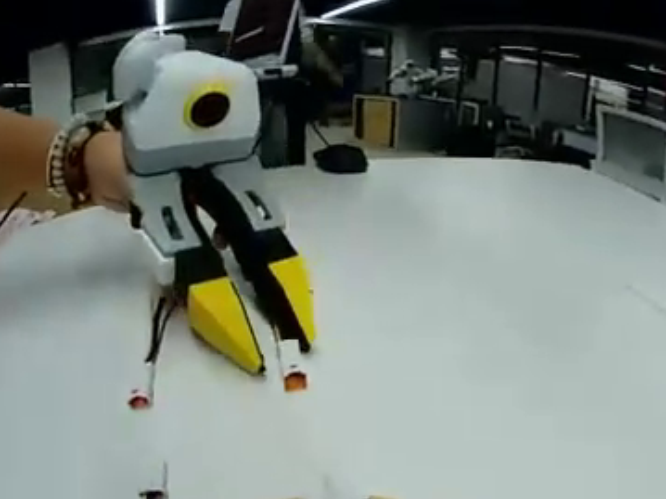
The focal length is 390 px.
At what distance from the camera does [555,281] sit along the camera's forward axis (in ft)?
0.890

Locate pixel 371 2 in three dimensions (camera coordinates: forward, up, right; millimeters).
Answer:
(5254, 3932, 600)

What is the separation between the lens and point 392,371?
0.587 ft

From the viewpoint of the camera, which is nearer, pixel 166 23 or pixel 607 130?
pixel 607 130

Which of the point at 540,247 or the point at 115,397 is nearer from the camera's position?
the point at 115,397

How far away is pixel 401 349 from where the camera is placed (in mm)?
194

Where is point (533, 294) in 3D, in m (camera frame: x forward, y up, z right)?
(0.250, -0.026, 0.141)

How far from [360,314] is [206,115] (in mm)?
142

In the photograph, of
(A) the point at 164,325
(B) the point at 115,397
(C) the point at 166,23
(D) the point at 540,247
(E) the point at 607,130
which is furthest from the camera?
(C) the point at 166,23

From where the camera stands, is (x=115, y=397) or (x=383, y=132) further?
(x=383, y=132)

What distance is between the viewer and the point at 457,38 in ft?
16.189

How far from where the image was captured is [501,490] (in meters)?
0.116

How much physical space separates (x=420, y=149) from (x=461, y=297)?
16.861 ft

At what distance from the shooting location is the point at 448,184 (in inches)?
20.30

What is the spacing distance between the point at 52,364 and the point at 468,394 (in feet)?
0.744

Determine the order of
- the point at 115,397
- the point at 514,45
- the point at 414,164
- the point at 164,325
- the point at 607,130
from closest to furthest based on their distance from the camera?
the point at 115,397 → the point at 164,325 → the point at 414,164 → the point at 607,130 → the point at 514,45

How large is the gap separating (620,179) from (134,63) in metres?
2.137

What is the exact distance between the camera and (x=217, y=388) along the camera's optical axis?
16.7 centimetres

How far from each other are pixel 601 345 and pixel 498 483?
0.440 ft

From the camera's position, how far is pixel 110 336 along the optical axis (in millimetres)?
203

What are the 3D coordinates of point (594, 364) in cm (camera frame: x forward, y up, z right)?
(18.0, -5.7, 15.0)

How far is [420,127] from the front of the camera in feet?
16.308
